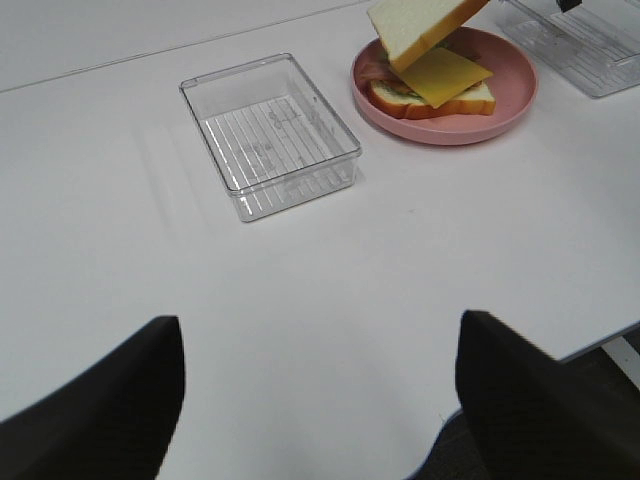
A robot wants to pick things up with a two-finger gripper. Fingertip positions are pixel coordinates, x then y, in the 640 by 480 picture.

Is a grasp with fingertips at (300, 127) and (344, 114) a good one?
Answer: Yes

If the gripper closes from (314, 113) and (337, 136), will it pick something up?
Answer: No

